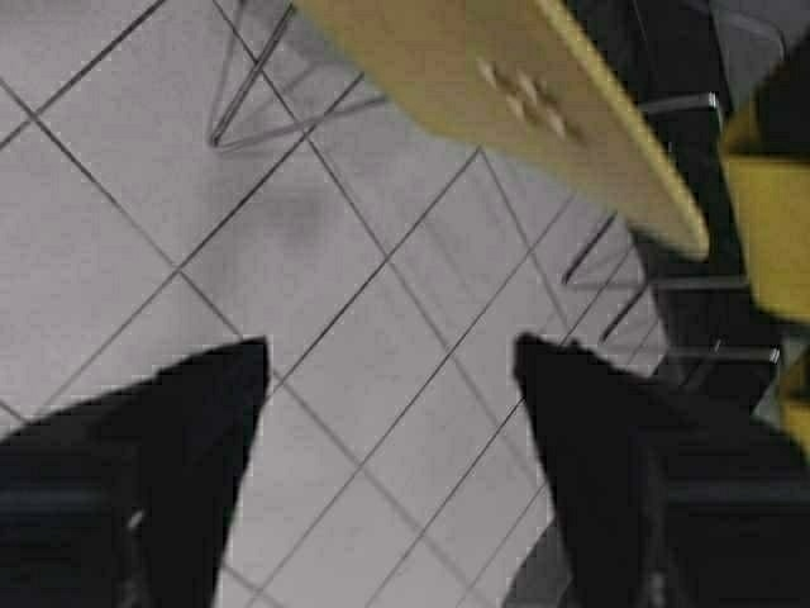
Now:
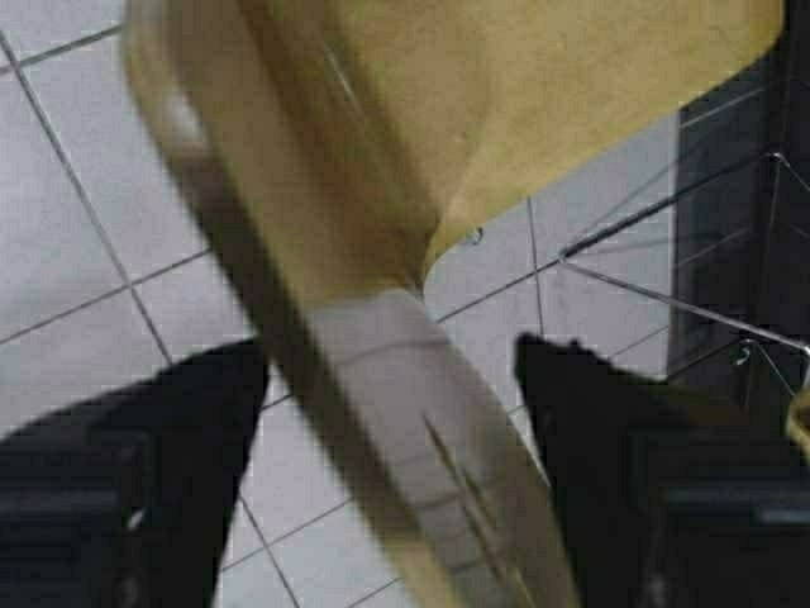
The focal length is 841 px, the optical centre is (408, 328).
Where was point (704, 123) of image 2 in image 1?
out of view
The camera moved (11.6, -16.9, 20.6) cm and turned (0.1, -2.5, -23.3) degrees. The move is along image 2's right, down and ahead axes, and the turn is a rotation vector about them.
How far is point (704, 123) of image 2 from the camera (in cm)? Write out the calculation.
Match in image 1: out of view, so can't triangulate
Depth by eye ≈ 138.8 cm
